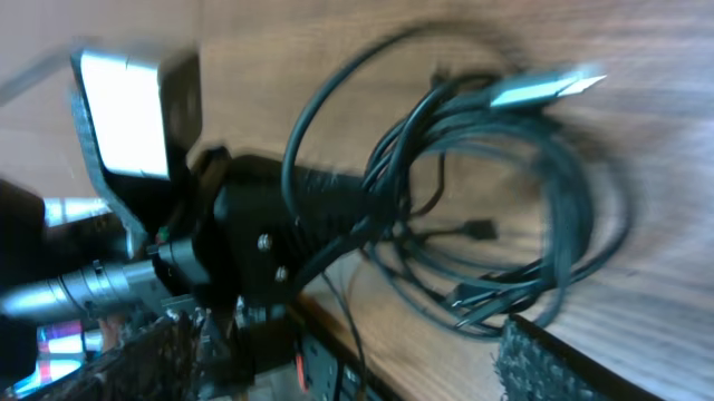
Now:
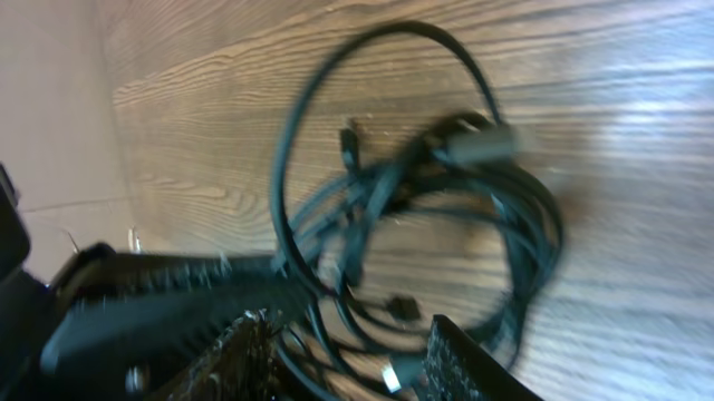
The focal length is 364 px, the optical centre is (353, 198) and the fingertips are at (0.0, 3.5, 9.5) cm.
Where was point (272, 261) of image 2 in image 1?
[364, 176]
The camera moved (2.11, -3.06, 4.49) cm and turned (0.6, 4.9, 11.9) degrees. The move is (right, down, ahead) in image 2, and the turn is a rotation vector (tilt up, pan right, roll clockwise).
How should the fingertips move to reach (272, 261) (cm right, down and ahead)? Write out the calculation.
Match in image 1: (364, 176)
Lens distortion: small
With the camera's turn undone = (364, 176) rotated by (-0.6, -4.9, -11.9) degrees = (329, 181)
Disparity in y = 181 − 261 = -80 px
Pixels from centre = 181 − 198 = -17 px
Depth = (focal length × move down − pixels from centre × move ahead) ÷ disparity = (364 × (-3.06) − (-17) × 4.49) ÷ (-80) = (-1113.84 − (-76.33)) ÷ (-80) = -1037.51 ÷ (-80) = 13.0 cm
Right of the camera = (x − centre x) × depth ÷ focal length = (272 − 353) × 13.0 ÷ 364 = -2.9 cm
Down from the camera = (y − centre y) × depth ÷ focal length = (261 − 198) × 13.0 ÷ 364 = 2.2 cm
From the fingertips = (right, down, depth) − fingertips = (-2.9, 2.2, 13.0) − (0.0, 3.5, 9.5) = (-2.9, -1.3, 3.5) cm
Between the fingers? no
